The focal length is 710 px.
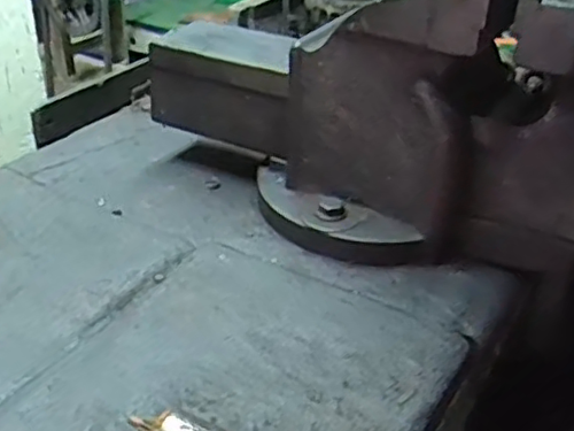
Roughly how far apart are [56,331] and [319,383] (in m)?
0.235

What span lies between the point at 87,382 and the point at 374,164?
346 mm

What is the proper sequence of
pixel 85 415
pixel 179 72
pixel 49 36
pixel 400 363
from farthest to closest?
pixel 49 36 → pixel 179 72 → pixel 400 363 → pixel 85 415

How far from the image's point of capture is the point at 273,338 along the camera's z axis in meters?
0.620

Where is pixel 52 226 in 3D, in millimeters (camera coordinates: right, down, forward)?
(-251, 13, 753)

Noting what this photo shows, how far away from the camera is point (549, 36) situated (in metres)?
0.542

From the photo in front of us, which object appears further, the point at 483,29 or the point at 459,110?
the point at 459,110

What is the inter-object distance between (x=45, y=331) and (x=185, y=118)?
1.101 ft

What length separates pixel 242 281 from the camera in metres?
0.687

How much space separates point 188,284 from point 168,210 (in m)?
0.146

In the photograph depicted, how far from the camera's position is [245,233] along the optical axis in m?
0.766

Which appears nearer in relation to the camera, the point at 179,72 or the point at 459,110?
the point at 459,110

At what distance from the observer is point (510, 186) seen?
67.2 centimetres

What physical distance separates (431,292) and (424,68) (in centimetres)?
20.6

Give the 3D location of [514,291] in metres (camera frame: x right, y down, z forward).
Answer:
(0.228, 0.076, 0.712)

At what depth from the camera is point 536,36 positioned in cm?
55.0

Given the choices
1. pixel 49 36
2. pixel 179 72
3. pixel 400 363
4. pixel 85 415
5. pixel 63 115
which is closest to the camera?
pixel 85 415

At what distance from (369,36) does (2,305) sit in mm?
408

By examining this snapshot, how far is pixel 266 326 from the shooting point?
0.631 m

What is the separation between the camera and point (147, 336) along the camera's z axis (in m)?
0.618

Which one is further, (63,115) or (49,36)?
(49,36)

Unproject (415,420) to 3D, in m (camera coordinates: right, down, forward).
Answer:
(0.100, 0.160, 0.545)

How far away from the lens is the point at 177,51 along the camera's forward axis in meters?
0.801
